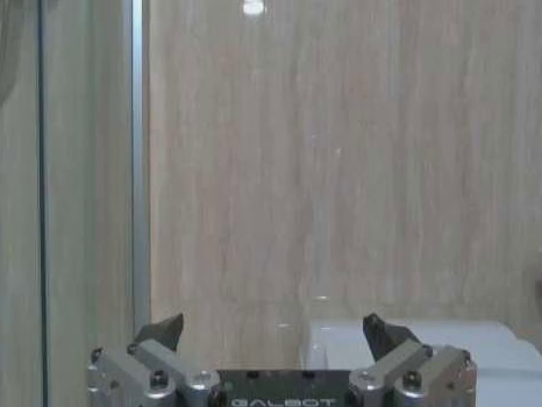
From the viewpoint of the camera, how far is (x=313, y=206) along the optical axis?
0.88 meters

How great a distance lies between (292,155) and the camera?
883mm

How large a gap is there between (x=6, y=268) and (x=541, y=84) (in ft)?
3.55

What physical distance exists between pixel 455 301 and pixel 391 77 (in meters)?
0.42

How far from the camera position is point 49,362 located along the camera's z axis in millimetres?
506

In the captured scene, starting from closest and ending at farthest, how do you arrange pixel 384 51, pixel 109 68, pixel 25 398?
pixel 25 398, pixel 109 68, pixel 384 51

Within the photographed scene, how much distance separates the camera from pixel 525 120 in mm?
898

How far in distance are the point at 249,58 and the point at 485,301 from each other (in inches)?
27.04

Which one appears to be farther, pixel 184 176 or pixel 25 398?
pixel 184 176

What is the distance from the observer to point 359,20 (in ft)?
2.96

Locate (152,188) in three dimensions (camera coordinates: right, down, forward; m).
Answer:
(-0.272, -0.025, 0.855)

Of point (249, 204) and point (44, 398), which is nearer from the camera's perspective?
point (44, 398)

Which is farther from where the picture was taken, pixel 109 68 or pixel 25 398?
pixel 109 68

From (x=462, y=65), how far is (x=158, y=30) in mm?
713

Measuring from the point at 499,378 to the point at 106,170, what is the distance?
710 millimetres

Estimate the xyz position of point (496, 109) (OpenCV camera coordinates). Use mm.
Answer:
(523, -164, 901)

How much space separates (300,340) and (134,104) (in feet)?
1.76

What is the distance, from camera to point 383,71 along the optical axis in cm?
90.4

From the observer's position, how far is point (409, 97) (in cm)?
90.4

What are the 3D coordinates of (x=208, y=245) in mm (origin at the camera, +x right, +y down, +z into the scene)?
(-145, 72, 859)

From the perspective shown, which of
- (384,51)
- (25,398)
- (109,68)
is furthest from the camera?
(384,51)

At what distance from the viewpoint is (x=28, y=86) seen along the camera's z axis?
468 mm

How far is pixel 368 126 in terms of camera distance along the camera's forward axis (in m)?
0.90
